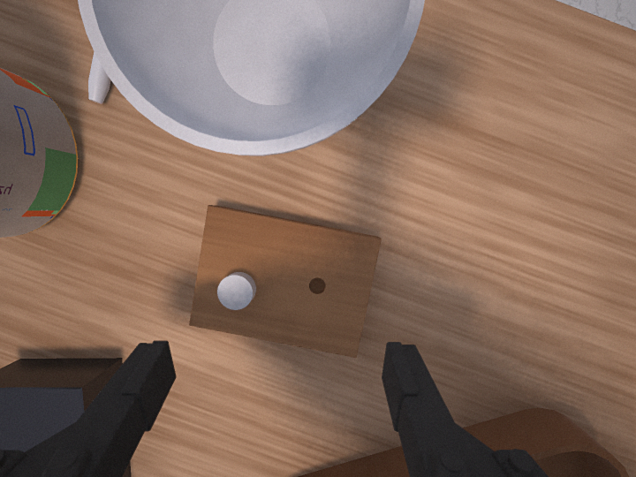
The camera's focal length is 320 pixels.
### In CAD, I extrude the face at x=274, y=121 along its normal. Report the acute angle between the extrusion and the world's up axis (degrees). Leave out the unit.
50

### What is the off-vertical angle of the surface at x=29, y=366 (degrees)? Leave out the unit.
0

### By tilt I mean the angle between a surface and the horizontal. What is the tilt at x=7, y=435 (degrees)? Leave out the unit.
0

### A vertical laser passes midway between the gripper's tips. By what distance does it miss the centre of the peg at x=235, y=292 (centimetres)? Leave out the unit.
2.7

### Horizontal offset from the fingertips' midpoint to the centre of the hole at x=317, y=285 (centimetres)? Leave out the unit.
2.0

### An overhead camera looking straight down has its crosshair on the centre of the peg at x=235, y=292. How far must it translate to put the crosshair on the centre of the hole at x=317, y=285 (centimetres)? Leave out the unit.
3.5

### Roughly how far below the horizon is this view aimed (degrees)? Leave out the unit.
85

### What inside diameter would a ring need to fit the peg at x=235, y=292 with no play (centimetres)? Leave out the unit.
1.5

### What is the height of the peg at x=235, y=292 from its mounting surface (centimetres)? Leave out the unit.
0.7

